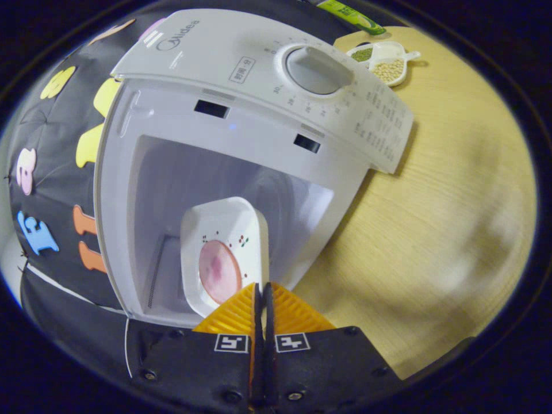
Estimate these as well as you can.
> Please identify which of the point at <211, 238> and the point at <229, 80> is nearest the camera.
Of the point at <211, 238> and the point at <229, 80>, the shallower in depth is the point at <229, 80>.
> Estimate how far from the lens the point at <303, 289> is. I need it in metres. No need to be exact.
The distance between the lens and the point at <303, 289> is 0.24 meters.
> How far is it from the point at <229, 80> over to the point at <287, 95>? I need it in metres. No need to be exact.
The straight-line distance between the point at <229, 80> and the point at <287, 95> is 0.03 meters.
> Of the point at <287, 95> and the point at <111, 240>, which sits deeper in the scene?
Comparing the point at <287, 95> with the point at <111, 240>, the object at greater depth is the point at <111, 240>.
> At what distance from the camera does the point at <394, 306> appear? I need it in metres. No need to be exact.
The point at <394, 306> sits 0.12 meters from the camera.
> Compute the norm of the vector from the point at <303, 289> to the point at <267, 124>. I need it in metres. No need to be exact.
The estimated distance from the point at <267, 124> to the point at <303, 289> is 0.24 meters.
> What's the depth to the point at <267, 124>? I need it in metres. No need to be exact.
From the lens, the point at <267, 124> is about 0.11 meters away.
